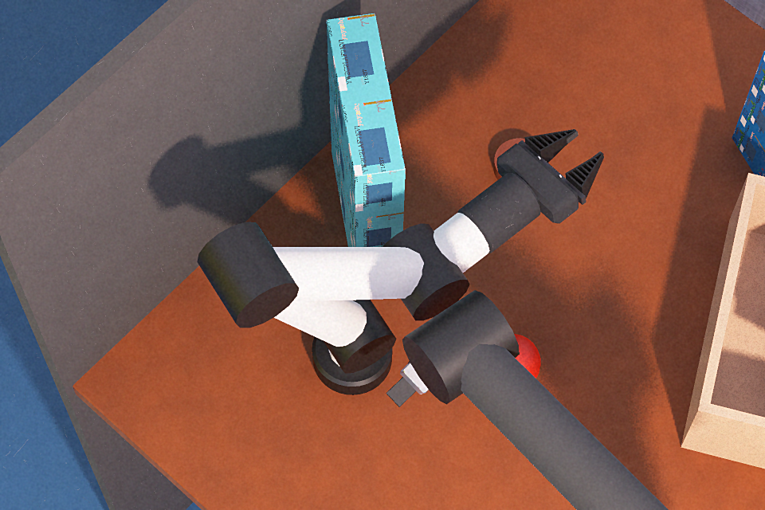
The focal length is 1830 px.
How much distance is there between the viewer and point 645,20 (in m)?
2.324

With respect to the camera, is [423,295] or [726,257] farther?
[726,257]

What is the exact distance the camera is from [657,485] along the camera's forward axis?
2.061 metres

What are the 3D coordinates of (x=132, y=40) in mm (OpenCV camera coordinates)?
(-234, -201, 1714)

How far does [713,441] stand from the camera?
2.040 meters

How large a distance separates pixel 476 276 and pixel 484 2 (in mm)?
384

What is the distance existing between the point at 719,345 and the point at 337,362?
0.427m

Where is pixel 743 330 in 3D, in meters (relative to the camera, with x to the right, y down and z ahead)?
(0.422, 0.088, 2.139)

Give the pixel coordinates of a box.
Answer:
(364, 133)

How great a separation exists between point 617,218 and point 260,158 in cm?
44.0

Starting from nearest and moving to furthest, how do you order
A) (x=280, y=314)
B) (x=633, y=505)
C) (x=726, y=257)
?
(x=633, y=505) → (x=280, y=314) → (x=726, y=257)

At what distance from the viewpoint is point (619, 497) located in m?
1.612

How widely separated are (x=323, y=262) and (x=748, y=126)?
0.650 m

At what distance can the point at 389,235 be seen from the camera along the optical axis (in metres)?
2.026

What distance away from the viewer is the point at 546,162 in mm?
1969

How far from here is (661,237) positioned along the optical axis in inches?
86.34

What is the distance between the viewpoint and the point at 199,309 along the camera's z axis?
2.150m

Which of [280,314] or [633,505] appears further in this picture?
[280,314]
